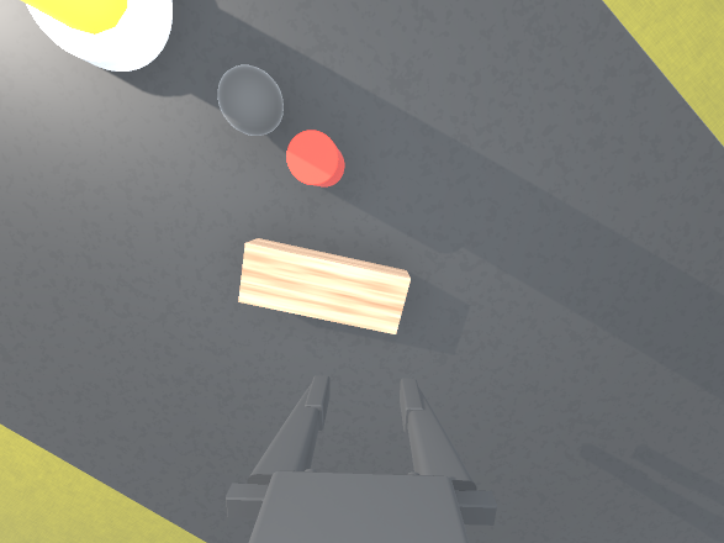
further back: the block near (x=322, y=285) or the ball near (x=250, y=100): the block
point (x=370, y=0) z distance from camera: 21.4 cm
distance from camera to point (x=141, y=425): 30.9 cm
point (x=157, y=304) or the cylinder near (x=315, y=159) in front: the cylinder near (x=315, y=159)
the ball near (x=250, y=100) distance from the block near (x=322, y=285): 13.4 cm
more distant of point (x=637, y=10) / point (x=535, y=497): point (x=637, y=10)
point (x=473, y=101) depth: 22.7 cm
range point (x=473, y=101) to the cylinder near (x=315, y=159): 13.2 cm
